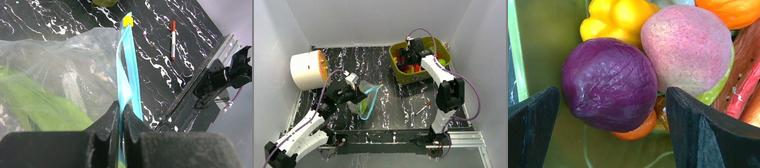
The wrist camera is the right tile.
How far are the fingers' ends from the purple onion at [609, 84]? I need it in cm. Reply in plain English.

About 1.3 centimeters straight-line.

